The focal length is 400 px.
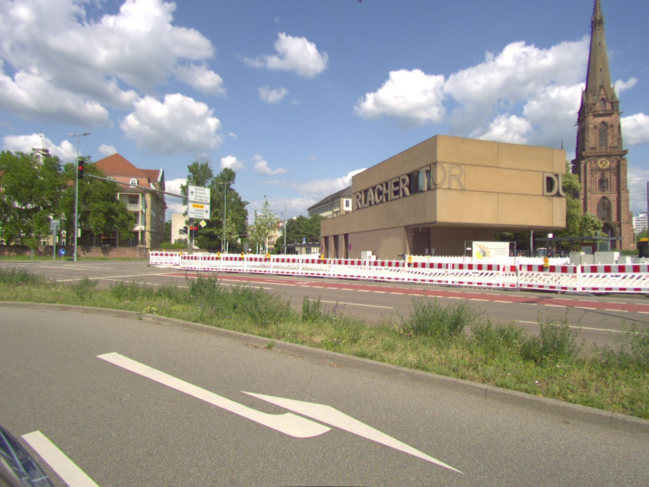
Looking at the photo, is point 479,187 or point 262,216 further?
point 262,216

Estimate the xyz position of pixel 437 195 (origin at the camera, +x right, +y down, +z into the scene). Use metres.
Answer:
(6.16, -2.53, 21.85)

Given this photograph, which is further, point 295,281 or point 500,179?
point 500,179

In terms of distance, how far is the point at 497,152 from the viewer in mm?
23126

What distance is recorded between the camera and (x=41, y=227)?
72.5 meters

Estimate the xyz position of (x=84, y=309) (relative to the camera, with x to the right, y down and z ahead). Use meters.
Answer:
(-5.36, 1.44, 9.11)

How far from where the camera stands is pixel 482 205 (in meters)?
22.7

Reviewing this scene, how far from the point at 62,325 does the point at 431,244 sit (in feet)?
71.0

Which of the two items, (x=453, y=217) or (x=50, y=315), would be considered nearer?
(x=50, y=315)

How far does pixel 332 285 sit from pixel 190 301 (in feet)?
26.7

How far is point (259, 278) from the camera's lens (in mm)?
20959

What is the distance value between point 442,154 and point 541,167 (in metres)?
6.78

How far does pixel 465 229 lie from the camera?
1040 inches

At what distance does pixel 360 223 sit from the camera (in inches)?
1261

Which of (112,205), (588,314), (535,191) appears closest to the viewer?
(588,314)

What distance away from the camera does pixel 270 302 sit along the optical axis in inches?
310

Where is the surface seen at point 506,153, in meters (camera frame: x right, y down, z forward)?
(10.50, -5.07, 23.24)

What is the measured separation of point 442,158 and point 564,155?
28.5ft

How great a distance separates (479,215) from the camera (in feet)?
74.0

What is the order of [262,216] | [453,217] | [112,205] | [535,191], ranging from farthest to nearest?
[112,205] → [262,216] → [535,191] → [453,217]

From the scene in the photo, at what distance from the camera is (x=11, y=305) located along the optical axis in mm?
10117

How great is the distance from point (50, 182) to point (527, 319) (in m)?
85.1

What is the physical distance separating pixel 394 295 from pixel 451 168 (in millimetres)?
11182
